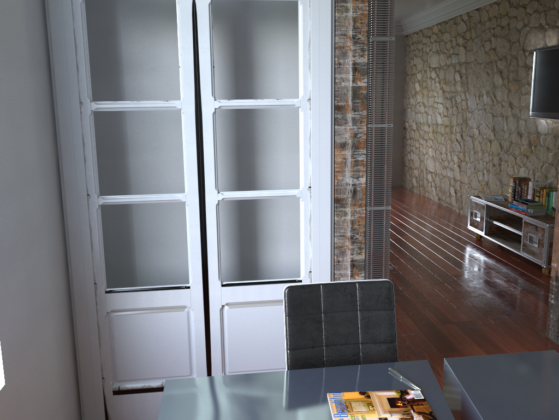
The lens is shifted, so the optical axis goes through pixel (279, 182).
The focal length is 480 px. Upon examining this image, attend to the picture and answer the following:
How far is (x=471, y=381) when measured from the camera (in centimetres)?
163

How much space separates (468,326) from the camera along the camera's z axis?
11.4ft

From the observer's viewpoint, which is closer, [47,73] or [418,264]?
[47,73]

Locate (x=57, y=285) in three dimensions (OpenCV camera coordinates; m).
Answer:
(-0.98, 0.46, 2.14)

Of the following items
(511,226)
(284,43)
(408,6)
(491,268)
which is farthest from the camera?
(408,6)

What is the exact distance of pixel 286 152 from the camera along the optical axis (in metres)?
2.65

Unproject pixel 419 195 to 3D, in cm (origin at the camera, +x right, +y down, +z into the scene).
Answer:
(241, 22, 832)

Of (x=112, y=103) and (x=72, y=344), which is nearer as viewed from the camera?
(x=112, y=103)

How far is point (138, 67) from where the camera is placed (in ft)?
8.19

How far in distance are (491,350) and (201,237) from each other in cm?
209

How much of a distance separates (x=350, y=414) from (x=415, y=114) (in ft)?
25.1

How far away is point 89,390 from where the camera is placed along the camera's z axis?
92.9 inches

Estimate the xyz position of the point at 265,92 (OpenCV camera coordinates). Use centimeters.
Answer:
(-7, -49, 259)

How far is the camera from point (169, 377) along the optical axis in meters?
2.42

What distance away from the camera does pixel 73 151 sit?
2.17 meters

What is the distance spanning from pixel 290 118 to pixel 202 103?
583mm

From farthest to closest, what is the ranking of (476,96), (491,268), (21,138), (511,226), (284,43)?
1. (476,96)
2. (511,226)
3. (491,268)
4. (284,43)
5. (21,138)

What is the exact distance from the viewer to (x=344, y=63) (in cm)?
225

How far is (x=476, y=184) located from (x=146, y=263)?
5.16 meters

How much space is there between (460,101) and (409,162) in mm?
2105

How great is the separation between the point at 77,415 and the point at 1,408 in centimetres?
87

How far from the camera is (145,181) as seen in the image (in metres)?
2.59

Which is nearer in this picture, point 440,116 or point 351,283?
point 351,283
